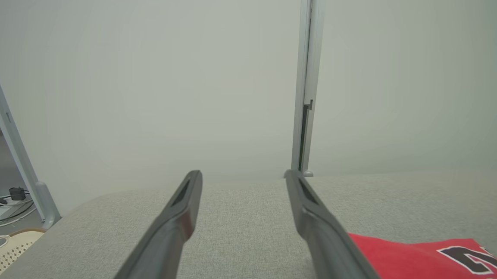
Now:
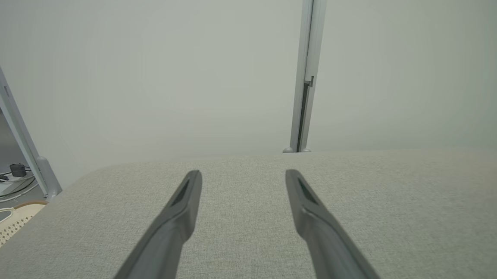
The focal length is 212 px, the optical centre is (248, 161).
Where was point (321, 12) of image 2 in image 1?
[318, 40]
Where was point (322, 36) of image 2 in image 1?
[319, 62]
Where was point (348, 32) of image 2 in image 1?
[344, 58]
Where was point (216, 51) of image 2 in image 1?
[216, 78]
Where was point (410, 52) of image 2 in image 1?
[407, 75]
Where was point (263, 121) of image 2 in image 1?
[263, 144]
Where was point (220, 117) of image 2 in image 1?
[220, 141]
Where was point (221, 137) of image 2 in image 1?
[222, 160]
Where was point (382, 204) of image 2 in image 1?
[389, 238]
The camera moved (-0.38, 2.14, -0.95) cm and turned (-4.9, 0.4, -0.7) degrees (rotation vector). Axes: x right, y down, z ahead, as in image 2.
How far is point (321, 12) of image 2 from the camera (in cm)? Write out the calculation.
Match in image 1: (318, 40)
Lens distortion: small
Corrected for the turn = (318, 40) rotated by (4.9, -0.4, 0.7) degrees = (322, 16)
Parallax in y = 16 - 12 = 4 px, too small to triangulate
Depth ~ 61.6 cm
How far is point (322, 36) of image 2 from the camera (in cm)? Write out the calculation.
Match in image 1: (319, 62)
Lens distortion: small
Corrected for the turn = (319, 62) rotated by (4.9, -0.4, 0.7) degrees = (322, 40)
Parallax in y = 40 - 36 = 4 px, too small to triangulate
Depth ~ 64.4 cm
